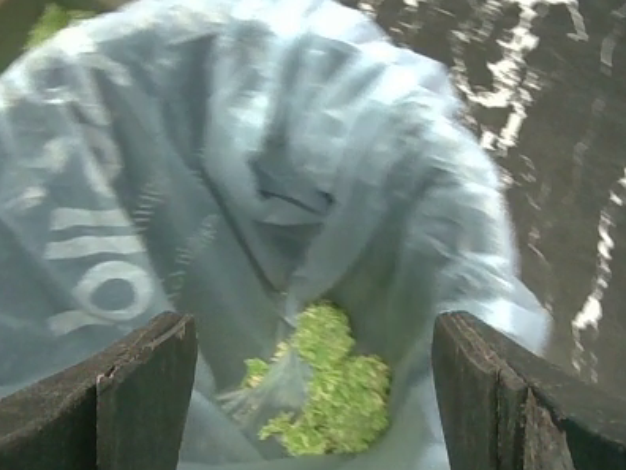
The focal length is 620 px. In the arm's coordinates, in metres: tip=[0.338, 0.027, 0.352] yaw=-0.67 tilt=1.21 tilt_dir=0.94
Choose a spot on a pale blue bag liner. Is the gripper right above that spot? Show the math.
Pale blue bag liner: pixel (225, 154)
Where the gripper would land: (343, 407)
Error right in the picture ≈ -0.045 m
Error up in the picture ≈ 0.099 m
Picture right, in the arm's axes = (cos(yaw), sin(yaw)) = (cos(-0.67), sin(-0.67)) = (0.784, -0.621)
Picture up, in the arm's axes = (-sin(yaw), cos(yaw)) = (0.621, 0.784)
Move = error right * picture right + error up * picture up = -0.045 * (0.784, -0.621) + 0.099 * (0.621, 0.784) = (0.026, 0.106) m
New position = tip + move = (0.338, 0.027) + (0.026, 0.106) = (0.364, 0.133) m
Distance to move = sqrt(0.026^2 + 0.106^2) = 0.109 m
Lined up (within 0.02 m)? 0.109 >= 0.02, so no
